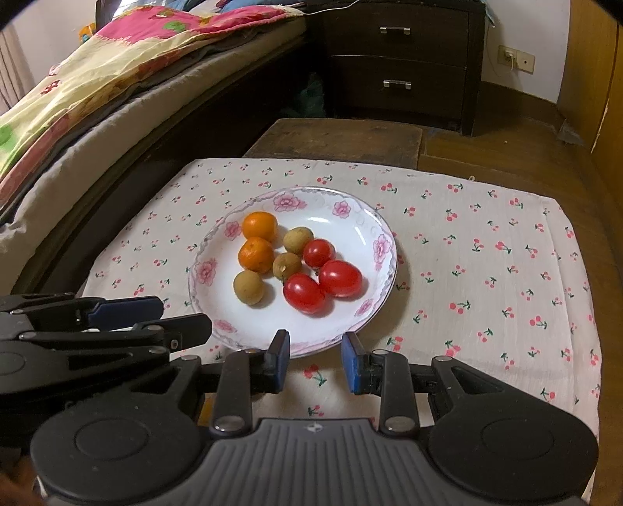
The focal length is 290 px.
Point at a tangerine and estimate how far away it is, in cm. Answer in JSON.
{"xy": [256, 255], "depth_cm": 25.5}
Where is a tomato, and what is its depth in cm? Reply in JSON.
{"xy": [303, 294], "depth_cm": 22.9}
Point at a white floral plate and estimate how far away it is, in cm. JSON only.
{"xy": [336, 216], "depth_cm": 29.2}
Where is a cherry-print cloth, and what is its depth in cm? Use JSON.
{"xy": [491, 289], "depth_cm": 23.2}
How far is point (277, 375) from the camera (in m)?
0.099
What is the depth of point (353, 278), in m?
0.230
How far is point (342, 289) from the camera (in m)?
0.231
